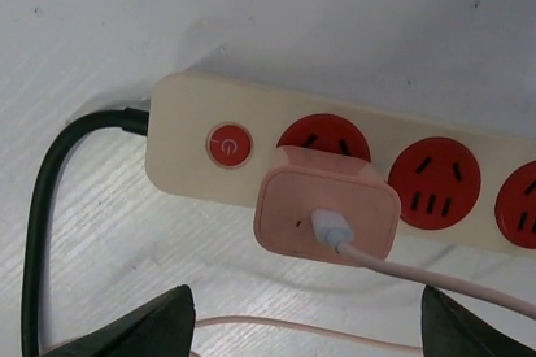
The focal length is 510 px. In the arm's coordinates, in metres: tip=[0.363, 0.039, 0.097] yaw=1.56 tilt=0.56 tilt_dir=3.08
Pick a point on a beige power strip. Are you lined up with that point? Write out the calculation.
Beige power strip: at (216, 127)
Spot straight below the gripper: (307, 220)
Offset right in the image ≈ -0.032 m
Offset up in the image ≈ 0.044 m
Image right, in the arm's axes = (cos(yaw), sin(yaw)) = (cos(1.56), sin(1.56)) = (0.011, 1.000)
Image up, in the arm's axes = (-sin(yaw), cos(yaw)) = (-1.000, 0.011)
Move = offset right × image right + offset up × image up = -0.032 × (0.011, 1.000) + 0.044 × (-1.000, 0.011) = (-0.044, -0.032) m
New position = tip + move = (0.363, 0.039) + (-0.044, -0.032) = (0.319, 0.007) m
Distance to move = √((-0.044)² + (-0.032)²) = 0.054 m
Lined up (within 0.02 m)? 0.054 ≥ 0.02, so no
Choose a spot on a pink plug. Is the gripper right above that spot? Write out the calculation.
Pink plug: at (305, 182)
Spot straight below the gripper: (307, 220)
Offset right in the image ≈ 0.001 m
Offset up in the image ≈ 0.033 m
Image right, in the arm's axes = (cos(yaw), sin(yaw)) = (cos(1.56), sin(1.56)) = (0.011, 1.000)
Image up, in the arm's axes = (-sin(yaw), cos(yaw)) = (-1.000, 0.011)
Move = offset right × image right + offset up × image up = 0.001 × (0.011, 1.000) + 0.033 × (-1.000, 0.011) = (-0.033, 0.001) m
New position = tip + move = (0.363, 0.039) + (-0.033, 0.001) = (0.330, 0.040) m
Distance to move = √((-0.033)² + 0.001²) = 0.033 m
Lined up (within 0.02 m)? 0.033 ≥ 0.02, so no
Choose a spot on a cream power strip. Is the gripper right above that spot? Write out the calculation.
Cream power strip: at (473, 188)
Spot straight below the gripper: (307, 220)
Offset right in the image ≈ 0.066 m
Offset up in the image ≈ 0.020 m
Image right, in the arm's axes = (cos(yaw), sin(yaw)) = (cos(1.56), sin(1.56)) = (0.011, 1.000)
Image up, in the arm's axes = (-sin(yaw), cos(yaw)) = (-1.000, 0.011)
Move = offset right × image right + offset up × image up = 0.066 × (0.011, 1.000) + 0.020 × (-1.000, 0.011) = (-0.019, 0.066) m
New position = tip + move = (0.363, 0.039) + (-0.019, 0.066) = (0.344, 0.105) m
Distance to move = √((-0.019)² + 0.066²) = 0.069 m
Lined up (within 0.02 m)? 0.069 ≥ 0.02, so no
